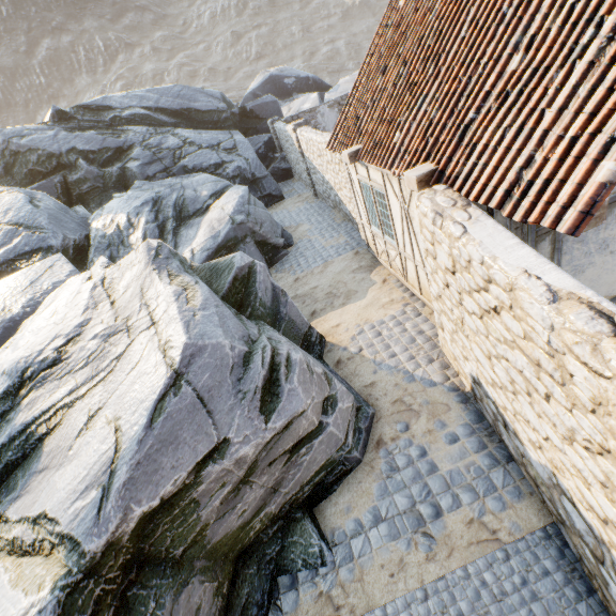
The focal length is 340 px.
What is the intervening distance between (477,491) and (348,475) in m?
1.73

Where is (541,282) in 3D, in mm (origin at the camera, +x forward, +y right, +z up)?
(2774, 1910, 208)

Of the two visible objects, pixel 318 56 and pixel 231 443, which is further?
pixel 318 56

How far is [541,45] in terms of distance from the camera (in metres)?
3.87

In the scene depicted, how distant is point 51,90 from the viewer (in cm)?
6404

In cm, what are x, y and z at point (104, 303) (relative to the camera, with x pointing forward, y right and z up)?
(516, -305, 8)

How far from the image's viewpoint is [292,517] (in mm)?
4686

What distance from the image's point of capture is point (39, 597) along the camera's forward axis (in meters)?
2.77

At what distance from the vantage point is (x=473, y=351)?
4.60 meters

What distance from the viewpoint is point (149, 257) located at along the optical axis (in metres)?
5.40

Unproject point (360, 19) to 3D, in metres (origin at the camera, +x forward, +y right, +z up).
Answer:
(60.11, 9.52, 51.87)

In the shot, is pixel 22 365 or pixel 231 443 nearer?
pixel 231 443

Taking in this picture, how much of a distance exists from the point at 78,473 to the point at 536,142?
5815mm

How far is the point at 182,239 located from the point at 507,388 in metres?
9.98

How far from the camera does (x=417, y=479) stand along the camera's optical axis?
15.6 ft

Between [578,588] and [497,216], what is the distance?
13.0 ft

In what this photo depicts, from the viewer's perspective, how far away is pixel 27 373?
456cm

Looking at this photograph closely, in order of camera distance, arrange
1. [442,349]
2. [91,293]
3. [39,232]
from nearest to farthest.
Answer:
[91,293], [442,349], [39,232]

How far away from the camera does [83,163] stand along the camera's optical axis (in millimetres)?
15423

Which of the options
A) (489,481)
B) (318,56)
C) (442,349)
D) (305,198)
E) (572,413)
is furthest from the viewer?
(318,56)

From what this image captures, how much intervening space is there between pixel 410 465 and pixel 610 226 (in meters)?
4.17

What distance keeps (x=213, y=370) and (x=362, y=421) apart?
2811mm

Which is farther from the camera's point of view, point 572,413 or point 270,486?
point 270,486
